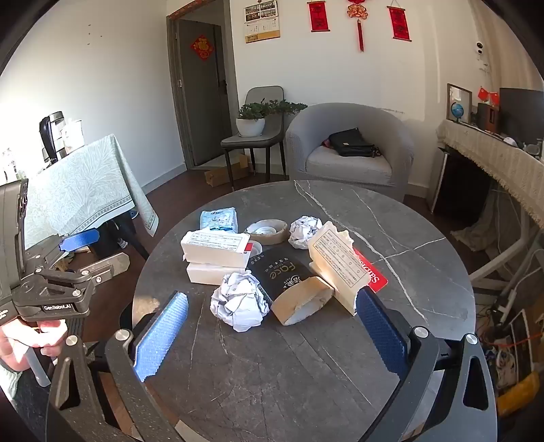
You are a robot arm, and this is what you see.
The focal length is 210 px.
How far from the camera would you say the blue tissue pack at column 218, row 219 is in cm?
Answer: 31.9 centimetres
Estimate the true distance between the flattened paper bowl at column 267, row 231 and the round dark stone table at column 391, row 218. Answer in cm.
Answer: 21.8 centimetres
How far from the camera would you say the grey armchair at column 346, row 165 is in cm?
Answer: 100.2 centimetres
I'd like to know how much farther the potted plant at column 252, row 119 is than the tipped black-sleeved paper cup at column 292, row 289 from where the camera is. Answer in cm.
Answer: 112.8 centimetres
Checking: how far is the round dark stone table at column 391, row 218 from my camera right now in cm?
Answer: 32.3 centimetres
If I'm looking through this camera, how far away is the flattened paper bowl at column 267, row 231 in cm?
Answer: 30.3 centimetres
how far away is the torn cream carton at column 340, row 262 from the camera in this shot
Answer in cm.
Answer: 17.1 centimetres
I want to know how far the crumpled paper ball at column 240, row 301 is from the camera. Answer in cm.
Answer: 18.0 centimetres
